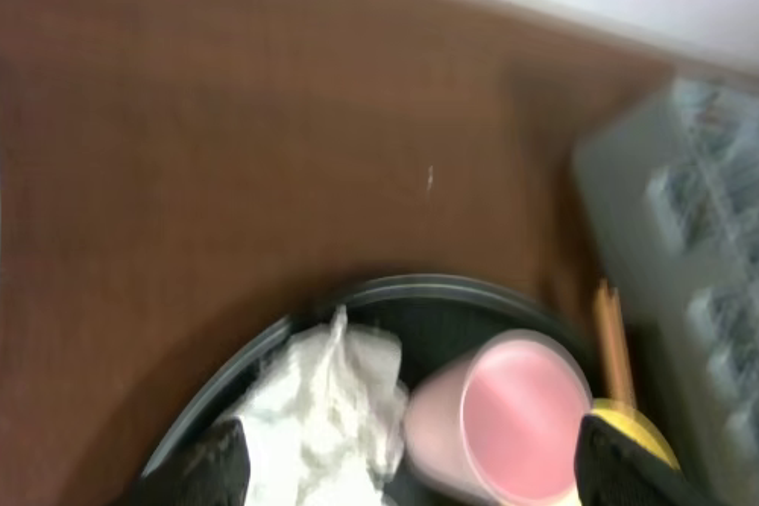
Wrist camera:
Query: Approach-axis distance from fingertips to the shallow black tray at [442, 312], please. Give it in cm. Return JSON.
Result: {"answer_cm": 21.1}
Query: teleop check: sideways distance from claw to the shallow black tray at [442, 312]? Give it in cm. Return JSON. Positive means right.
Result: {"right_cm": 1.8}
